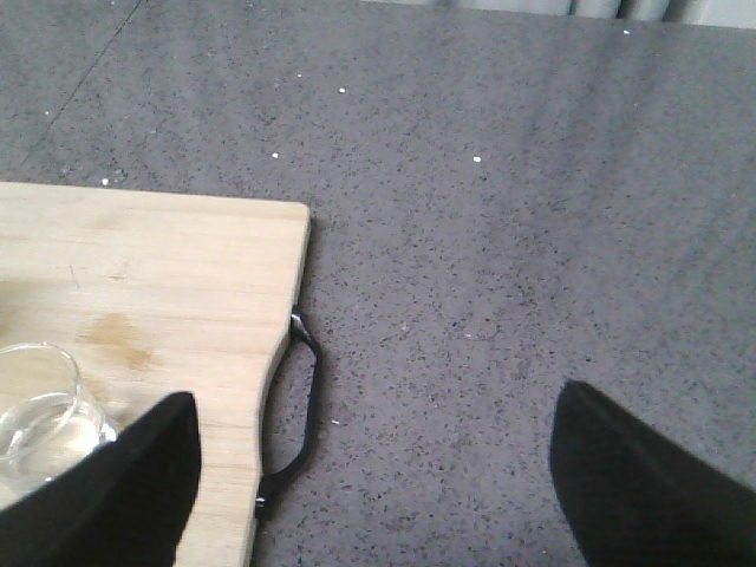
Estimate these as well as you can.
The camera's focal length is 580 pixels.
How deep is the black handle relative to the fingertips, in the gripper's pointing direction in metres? 0.118
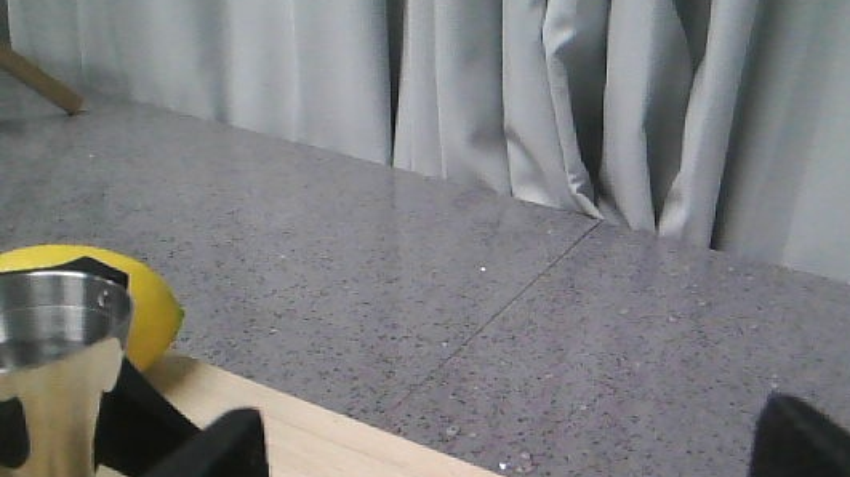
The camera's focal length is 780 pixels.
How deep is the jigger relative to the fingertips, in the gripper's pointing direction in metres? 0.077
